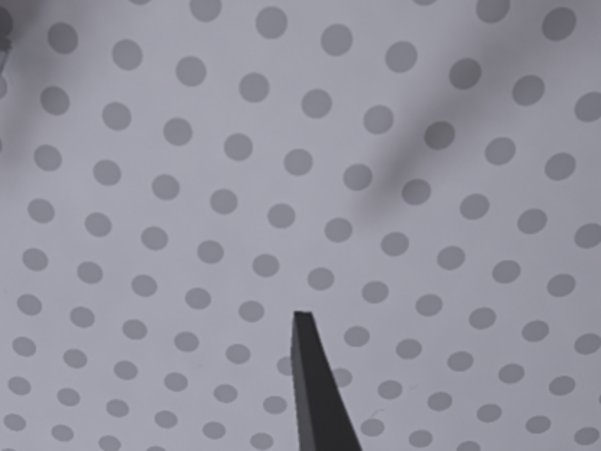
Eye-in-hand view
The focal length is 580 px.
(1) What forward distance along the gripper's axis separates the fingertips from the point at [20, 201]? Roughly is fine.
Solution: 2 centimetres
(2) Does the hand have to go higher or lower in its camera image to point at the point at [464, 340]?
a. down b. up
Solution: a.
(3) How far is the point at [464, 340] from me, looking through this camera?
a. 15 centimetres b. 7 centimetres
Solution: a.
